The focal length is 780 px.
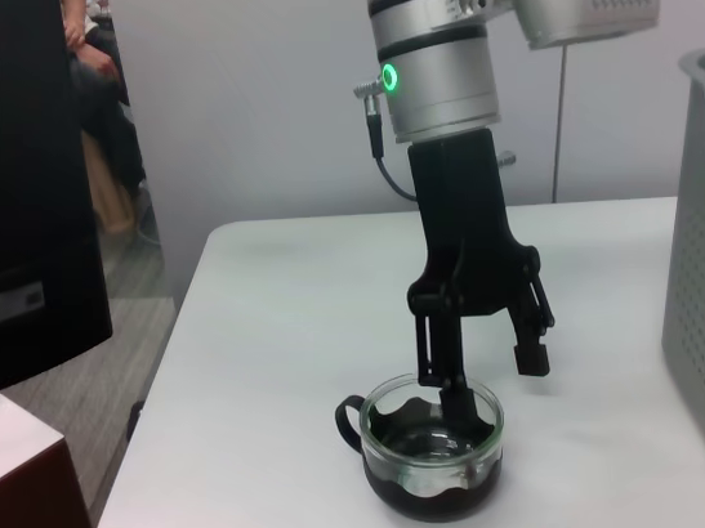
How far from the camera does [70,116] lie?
64.8 centimetres

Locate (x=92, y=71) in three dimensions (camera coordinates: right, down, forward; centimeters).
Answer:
(-73.9, -54.8, 227.5)

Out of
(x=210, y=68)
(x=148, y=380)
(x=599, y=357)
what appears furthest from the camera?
(x=148, y=380)

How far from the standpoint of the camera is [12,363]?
2.419 feet

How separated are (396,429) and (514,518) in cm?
7.7

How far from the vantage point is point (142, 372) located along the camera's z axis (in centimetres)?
183.5

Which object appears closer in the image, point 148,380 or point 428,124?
point 428,124

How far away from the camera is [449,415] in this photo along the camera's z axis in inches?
16.63

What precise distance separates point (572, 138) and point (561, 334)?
253 millimetres

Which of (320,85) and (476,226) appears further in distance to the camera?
(320,85)

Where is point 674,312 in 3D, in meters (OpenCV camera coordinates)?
(0.193, 0.029, 0.463)

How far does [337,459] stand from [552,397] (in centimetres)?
13.9

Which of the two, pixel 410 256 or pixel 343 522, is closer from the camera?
pixel 343 522

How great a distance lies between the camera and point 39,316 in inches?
28.80

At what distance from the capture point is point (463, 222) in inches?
15.39

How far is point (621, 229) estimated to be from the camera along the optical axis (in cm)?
66.6

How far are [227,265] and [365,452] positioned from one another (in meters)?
0.297

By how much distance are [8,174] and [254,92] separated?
21.6cm

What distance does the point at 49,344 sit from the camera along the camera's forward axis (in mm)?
756

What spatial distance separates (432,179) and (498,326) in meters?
0.196

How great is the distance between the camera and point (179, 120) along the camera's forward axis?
726 mm

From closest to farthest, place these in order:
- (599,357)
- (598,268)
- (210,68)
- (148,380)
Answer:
(599,357)
(598,268)
(210,68)
(148,380)

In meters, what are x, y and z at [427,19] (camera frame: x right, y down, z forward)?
(0.035, -0.113, 0.363)
